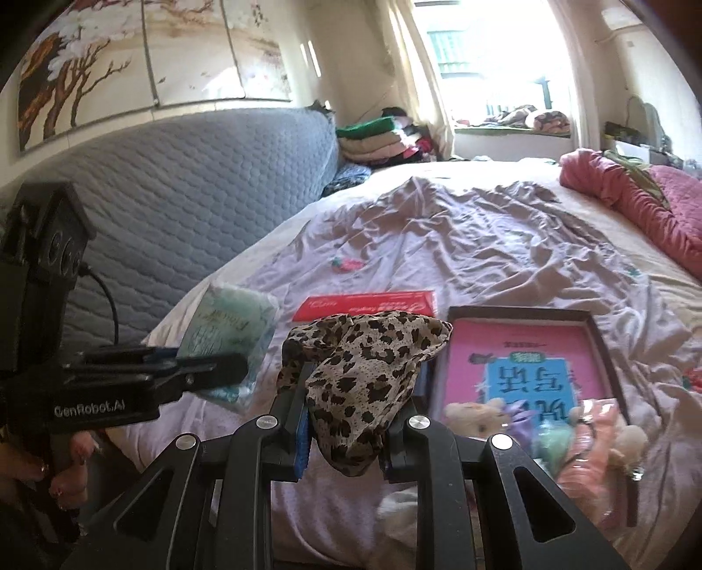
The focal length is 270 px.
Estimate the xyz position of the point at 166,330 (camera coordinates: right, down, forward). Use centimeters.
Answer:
(-40.6, 6.9, 51.3)

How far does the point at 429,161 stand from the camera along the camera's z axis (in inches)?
70.01

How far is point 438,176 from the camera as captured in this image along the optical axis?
1192 mm

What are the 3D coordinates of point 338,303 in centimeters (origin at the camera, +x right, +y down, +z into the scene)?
(-1.0, 0.4, 34.4)

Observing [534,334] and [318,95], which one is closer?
[534,334]

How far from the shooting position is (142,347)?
5.78 inches

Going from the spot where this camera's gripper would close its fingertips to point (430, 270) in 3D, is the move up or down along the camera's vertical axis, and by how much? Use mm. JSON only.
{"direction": "up", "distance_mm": 94}

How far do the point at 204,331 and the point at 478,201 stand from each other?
86.5 centimetres

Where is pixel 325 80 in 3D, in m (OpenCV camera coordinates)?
(-0.206, -2.186, 2.043)

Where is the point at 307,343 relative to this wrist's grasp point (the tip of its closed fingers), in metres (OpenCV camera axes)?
(-0.020, -0.015, 0.001)

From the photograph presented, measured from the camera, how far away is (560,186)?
32.45 inches

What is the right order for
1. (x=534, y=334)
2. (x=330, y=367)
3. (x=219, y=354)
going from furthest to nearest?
(x=534, y=334) > (x=219, y=354) > (x=330, y=367)

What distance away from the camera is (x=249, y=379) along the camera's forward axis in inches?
5.90

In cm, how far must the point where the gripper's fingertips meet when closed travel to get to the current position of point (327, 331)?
2.4

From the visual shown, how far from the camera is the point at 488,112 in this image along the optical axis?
2446 mm

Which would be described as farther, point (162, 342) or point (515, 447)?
point (162, 342)

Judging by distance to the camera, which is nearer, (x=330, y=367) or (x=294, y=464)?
(x=294, y=464)

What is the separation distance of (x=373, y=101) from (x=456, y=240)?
2486 millimetres

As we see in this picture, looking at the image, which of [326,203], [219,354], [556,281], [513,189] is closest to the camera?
[219,354]

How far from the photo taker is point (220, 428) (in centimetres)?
28.9

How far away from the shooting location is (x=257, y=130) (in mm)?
986

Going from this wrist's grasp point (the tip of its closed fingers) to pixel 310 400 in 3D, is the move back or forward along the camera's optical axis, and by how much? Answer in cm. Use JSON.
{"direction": "back", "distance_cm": 3.8}

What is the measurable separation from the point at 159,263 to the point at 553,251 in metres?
0.914

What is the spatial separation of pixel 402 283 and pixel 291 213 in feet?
2.752

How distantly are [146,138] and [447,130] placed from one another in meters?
2.431

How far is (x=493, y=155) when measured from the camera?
225.2 cm

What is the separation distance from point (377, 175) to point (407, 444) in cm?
159.7
